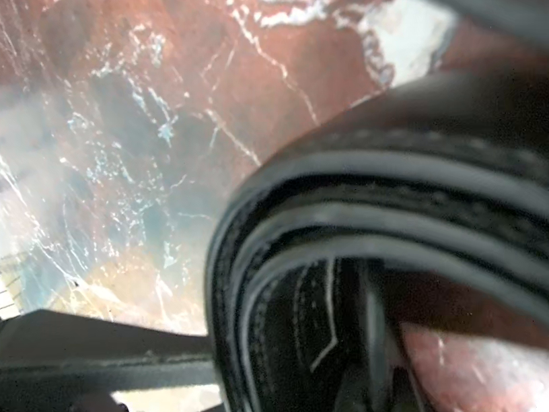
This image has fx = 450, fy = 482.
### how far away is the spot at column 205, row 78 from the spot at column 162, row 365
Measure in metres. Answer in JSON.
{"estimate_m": 0.069}

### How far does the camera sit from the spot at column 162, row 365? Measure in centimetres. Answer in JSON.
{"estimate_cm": 12.7}

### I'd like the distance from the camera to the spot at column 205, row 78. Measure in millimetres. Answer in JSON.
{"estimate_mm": 128}

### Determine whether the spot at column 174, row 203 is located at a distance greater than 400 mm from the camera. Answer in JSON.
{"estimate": false}

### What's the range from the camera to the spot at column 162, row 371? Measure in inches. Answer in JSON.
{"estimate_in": 5.0}

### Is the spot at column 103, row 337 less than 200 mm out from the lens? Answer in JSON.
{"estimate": true}

